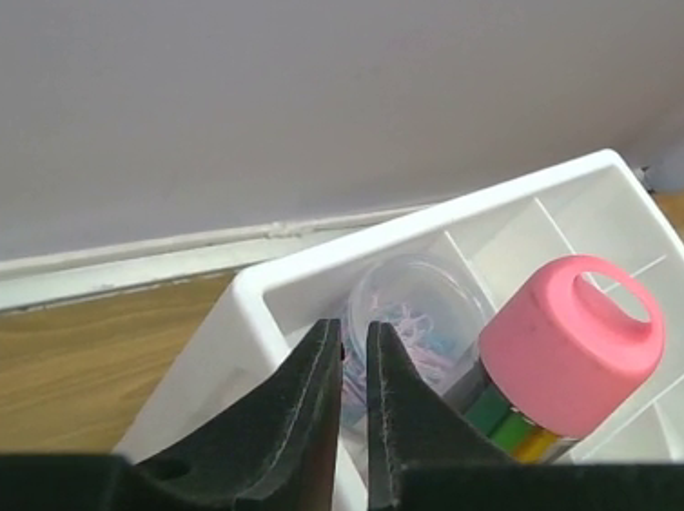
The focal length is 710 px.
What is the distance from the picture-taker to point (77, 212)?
458mm

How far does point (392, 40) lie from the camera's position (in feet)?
1.413

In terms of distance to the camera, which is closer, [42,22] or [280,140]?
[42,22]

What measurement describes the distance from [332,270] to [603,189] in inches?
7.15

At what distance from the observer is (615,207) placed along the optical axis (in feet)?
1.158

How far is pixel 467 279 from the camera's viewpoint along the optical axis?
27.9 centimetres

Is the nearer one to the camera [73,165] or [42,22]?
[42,22]

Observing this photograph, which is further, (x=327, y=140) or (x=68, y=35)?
(x=327, y=140)

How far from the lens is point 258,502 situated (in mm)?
60

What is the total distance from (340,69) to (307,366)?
347mm

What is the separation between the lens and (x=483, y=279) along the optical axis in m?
0.351

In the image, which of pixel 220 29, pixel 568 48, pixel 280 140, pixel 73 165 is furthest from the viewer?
pixel 568 48

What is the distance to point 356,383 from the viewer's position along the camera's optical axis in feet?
0.831

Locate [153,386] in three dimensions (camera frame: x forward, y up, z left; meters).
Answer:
(0.469, -0.085, 0.122)

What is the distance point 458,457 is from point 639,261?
30.2cm

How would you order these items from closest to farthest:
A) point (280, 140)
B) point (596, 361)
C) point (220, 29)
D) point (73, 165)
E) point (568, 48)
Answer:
1. point (596, 361)
2. point (220, 29)
3. point (73, 165)
4. point (280, 140)
5. point (568, 48)

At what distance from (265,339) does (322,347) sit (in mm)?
89

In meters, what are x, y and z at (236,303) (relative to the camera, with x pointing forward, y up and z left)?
(0.216, -0.014, 0.031)

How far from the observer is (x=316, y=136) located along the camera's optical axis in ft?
1.625

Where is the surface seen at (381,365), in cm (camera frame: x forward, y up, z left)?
(11.5, -1.8, -0.7)

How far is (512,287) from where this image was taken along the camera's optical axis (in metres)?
0.339

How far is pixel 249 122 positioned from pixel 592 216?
0.706ft

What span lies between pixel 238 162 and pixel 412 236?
0.807 feet
